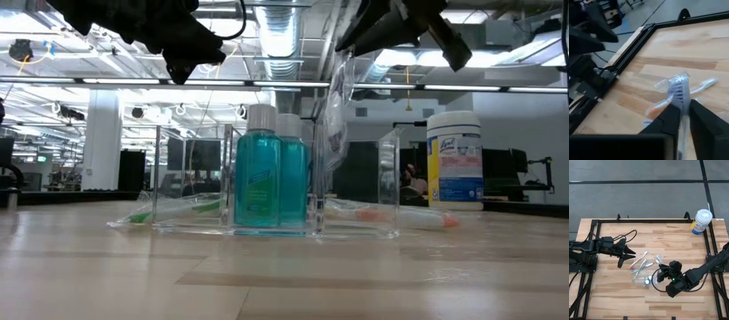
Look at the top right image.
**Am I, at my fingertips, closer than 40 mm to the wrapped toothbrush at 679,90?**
Yes.

